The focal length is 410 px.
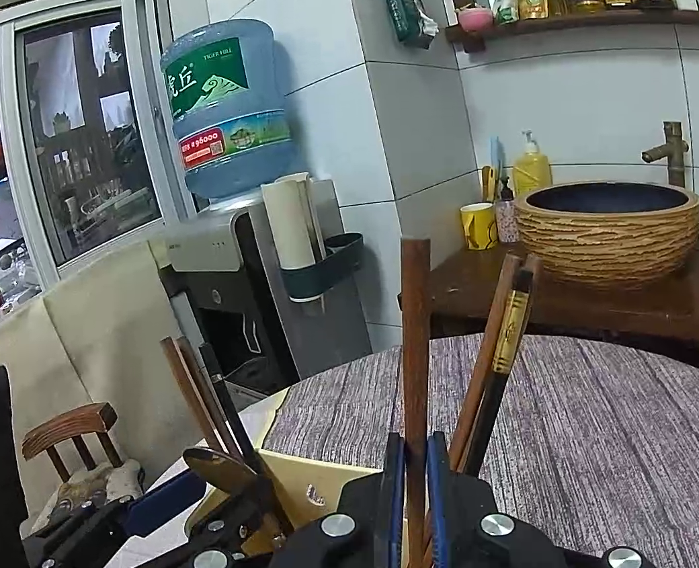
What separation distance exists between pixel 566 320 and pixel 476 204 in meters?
0.50

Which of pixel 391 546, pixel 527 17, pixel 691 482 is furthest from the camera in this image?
pixel 527 17

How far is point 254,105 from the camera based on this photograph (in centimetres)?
78.1

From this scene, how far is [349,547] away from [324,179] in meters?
0.92

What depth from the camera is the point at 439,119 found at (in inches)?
37.27

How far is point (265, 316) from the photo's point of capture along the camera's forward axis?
2.650ft

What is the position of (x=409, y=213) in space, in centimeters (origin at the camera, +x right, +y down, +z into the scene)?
(12.6, -15.3, 87.5)

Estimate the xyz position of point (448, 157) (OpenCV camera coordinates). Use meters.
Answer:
(0.236, -0.320, 0.980)

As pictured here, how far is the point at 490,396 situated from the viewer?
6.07 inches

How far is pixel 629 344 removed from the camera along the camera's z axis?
0.55 metres

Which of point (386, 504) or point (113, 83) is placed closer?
point (386, 504)

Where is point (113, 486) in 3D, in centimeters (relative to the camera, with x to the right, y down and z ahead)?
(-46.7, 35.5, 62.4)

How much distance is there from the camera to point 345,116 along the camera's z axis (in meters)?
0.83

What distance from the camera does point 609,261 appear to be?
1.858 feet

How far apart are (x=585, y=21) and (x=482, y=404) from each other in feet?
3.21

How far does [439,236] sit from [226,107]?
22.16 inches

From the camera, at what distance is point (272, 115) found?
0.82 meters

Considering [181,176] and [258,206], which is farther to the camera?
[181,176]

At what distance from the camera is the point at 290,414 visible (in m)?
0.52

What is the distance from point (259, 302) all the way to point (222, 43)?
0.54m

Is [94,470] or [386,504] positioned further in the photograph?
[94,470]

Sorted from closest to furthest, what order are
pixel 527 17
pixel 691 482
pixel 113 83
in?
1. pixel 691 482
2. pixel 527 17
3. pixel 113 83

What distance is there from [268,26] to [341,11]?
0.574ft
